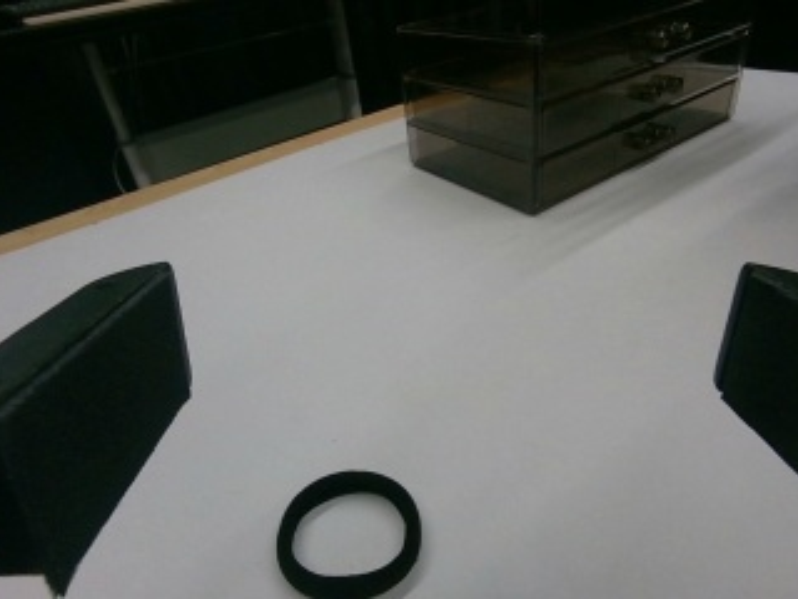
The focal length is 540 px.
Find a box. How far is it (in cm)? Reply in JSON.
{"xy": [552, 96], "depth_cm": 31.1}
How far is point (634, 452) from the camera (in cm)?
19.3
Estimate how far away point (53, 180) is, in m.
1.596
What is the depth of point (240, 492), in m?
0.197
